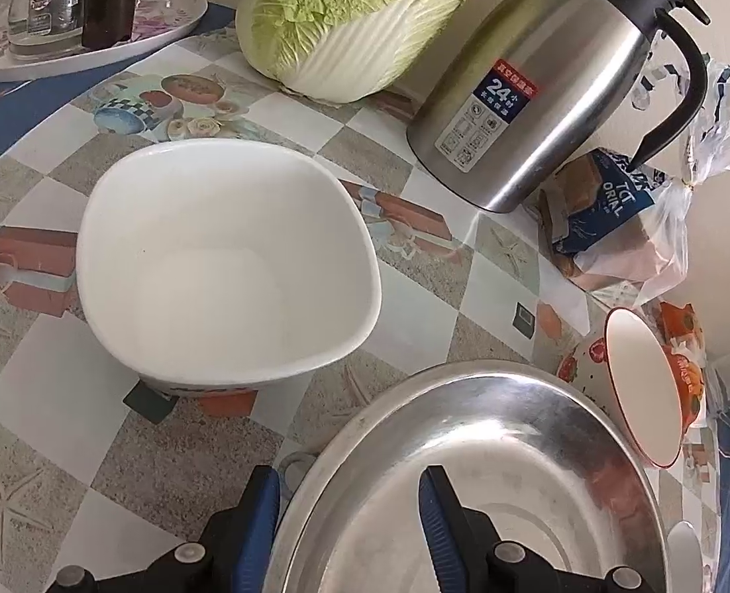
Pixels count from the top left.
depth to pixel x=239, y=104 - 274 mm
distance camera to pixel x=379, y=234 - 256 mm
pixel x=550, y=313 z-depth - 300 mm
pixel x=485, y=485 → pixel x=239, y=104 length - 298 mm
